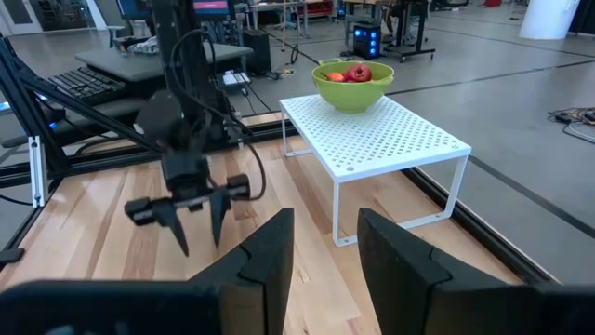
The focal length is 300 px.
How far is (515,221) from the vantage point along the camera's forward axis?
181.2cm

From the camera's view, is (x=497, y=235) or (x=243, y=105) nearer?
(x=497, y=235)

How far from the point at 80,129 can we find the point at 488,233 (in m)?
0.95

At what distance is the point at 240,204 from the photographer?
57.9cm

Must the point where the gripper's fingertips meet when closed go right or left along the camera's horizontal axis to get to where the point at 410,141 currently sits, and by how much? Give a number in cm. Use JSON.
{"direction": "right", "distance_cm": 16.4}

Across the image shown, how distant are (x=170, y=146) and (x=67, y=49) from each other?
16.623 feet

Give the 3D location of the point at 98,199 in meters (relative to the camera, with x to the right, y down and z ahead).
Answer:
(-0.412, 0.065, 0.610)

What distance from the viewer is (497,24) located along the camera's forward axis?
618.5 centimetres

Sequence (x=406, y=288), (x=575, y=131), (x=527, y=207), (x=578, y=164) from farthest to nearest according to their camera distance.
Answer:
(x=575, y=131) > (x=578, y=164) > (x=527, y=207) > (x=406, y=288)

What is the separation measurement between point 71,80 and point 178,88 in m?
0.79

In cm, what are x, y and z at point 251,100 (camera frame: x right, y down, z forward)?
(-53.3, -75.0, 333.2)

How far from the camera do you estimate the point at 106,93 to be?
899mm

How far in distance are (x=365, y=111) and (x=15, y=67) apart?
66.8 centimetres

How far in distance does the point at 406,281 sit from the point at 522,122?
359.8 centimetres

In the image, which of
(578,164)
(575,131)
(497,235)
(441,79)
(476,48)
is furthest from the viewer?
(476,48)

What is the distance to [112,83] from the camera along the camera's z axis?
0.96 m

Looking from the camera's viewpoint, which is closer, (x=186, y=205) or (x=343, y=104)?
(x=186, y=205)

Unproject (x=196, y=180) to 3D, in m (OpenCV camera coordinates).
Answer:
(-0.153, 0.018, 0.447)

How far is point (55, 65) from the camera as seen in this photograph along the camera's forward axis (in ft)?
11.11

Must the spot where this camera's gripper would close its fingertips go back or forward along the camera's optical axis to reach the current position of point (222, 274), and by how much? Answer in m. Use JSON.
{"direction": "back", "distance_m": 0.050}

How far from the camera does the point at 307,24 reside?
19.535 feet

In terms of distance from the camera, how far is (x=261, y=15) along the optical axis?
5.04 m

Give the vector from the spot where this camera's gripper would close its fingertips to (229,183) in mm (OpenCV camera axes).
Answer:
(-117, 5, 348)

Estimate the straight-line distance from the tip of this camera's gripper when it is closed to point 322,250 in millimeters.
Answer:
377

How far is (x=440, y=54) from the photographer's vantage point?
5.05 m

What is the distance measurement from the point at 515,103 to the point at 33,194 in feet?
13.33

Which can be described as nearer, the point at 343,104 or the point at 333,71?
the point at 343,104
